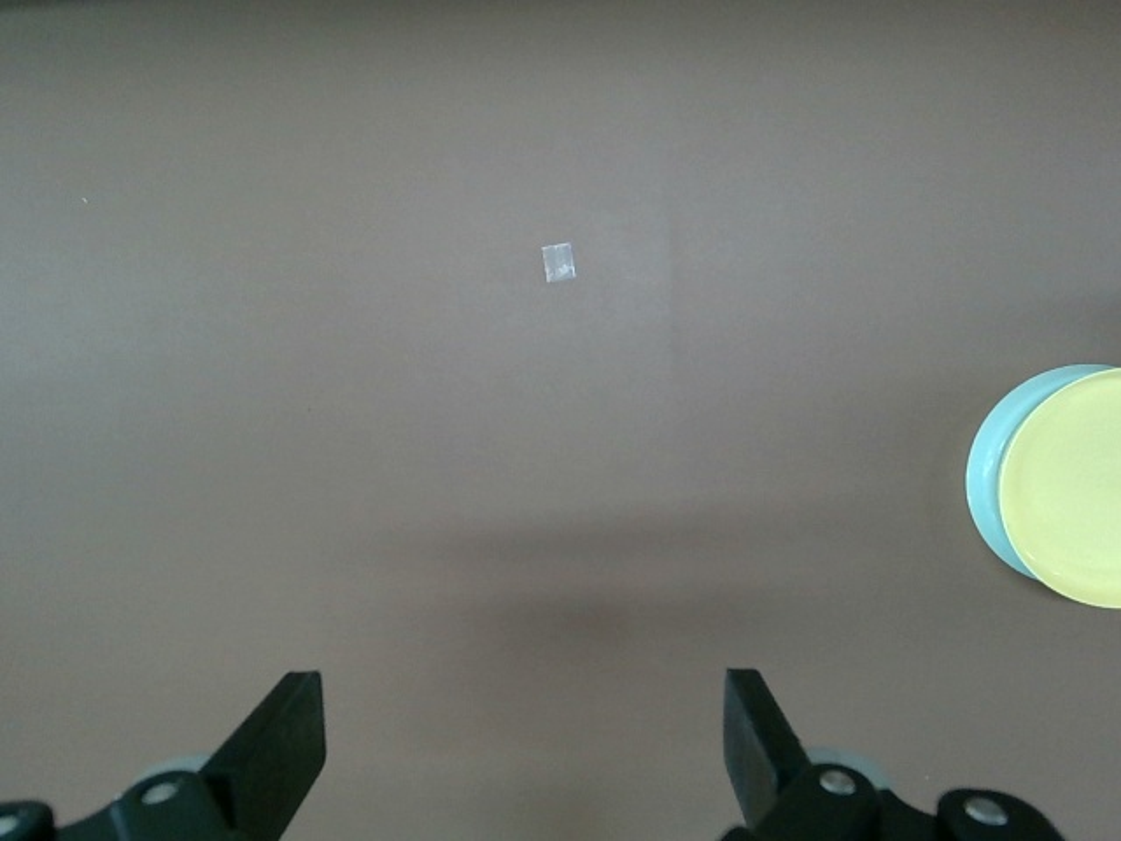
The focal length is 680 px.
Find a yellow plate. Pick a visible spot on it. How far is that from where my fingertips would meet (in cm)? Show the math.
Where the fingertips would meet: at (523, 684), depth ~ 16.4 cm
Yellow plate: at (1060, 473), depth ~ 51.1 cm
Ahead = object depth - fingertip depth = 51.1 - 16.4 = 34.7 cm
Right of the fingertips ~ 38.6 cm
Down from the fingertips ~ -2.7 cm
Straight-line distance = sqrt(ahead**2 + right**2 + down**2) = sqrt(34.7**2 + 38.6**2 + (-2.7)**2) = 52.0 cm
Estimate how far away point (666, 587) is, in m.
0.578
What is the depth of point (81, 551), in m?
0.622
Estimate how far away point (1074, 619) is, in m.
0.554
